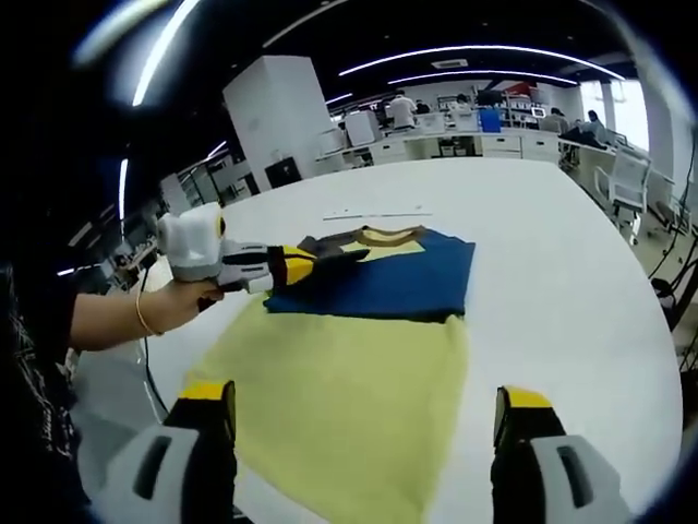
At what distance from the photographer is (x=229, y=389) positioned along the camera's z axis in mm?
87

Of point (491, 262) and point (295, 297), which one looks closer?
point (491, 262)

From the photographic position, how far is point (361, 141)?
221.0 cm

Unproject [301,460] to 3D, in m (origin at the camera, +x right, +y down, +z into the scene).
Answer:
(-0.054, 0.164, 0.156)

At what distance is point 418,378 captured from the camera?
20.0 centimetres

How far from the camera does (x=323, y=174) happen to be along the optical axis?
2895 millimetres

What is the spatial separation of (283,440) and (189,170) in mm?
6823

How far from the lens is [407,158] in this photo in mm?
2087

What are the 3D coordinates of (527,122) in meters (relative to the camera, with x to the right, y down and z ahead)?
(4.099, -3.860, 3.528)

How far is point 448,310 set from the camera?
0.240 metres

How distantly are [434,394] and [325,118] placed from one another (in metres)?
3.656

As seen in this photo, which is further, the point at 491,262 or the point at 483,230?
the point at 483,230

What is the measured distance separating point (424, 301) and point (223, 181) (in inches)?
249.50

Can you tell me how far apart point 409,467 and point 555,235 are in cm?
41.6

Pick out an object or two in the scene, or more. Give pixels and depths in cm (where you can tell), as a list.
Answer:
- brown-trimmed collar (383,235): 42.9 cm
- white table (567,273)

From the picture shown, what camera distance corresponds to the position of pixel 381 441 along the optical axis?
0.160 meters

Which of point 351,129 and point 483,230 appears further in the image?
point 351,129

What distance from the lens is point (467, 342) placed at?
0.213 metres
